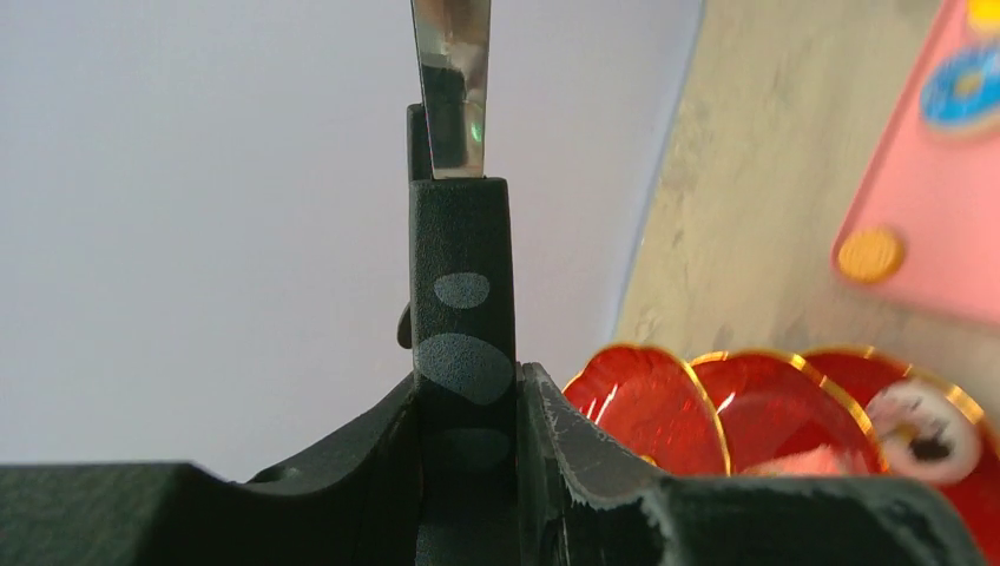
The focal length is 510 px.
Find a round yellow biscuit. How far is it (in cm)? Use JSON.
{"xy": [869, 256], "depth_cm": 42.6}
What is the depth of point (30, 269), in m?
0.50
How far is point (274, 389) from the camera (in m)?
0.60
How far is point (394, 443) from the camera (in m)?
0.09
